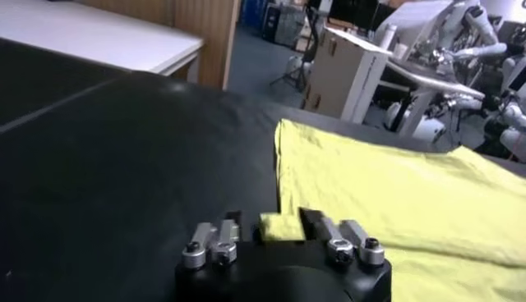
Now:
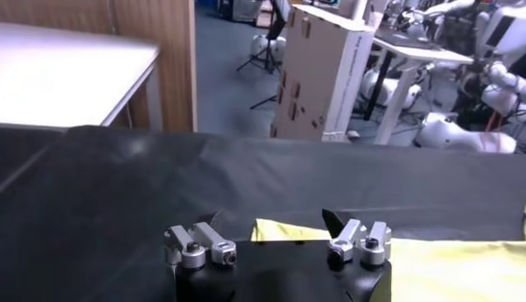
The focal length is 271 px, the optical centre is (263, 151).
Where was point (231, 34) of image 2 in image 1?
[270, 53]
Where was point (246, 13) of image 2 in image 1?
[288, 37]
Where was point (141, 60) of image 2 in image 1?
[188, 44]
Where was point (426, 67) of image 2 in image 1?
[448, 103]
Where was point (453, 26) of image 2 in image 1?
[491, 75]
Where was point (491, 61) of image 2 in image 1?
[507, 102]
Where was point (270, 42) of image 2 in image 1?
[304, 63]
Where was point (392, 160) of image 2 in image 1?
[365, 133]
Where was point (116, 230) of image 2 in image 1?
[157, 120]
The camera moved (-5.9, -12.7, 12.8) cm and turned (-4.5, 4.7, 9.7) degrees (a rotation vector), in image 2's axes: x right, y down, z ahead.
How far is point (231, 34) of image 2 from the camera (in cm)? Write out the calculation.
In image 1: (270, 53)
Lens distortion: small
With the camera's turn undone = (270, 53) rotated by (4.5, -4.7, -9.7) degrees = (229, 30)
Shift in y = 30 - 34 = -4 px, too small to triangulate
Depth ≈ 467.7 cm
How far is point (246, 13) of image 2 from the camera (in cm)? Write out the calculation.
In image 1: (288, 37)
Lens distortion: small
With the camera's turn undone = (288, 37) rotated by (4.5, -4.7, -9.7) degrees = (244, 10)
Shift in y = 10 - 13 = -3 px, too small to triangulate
Depth ≈ 560.8 cm
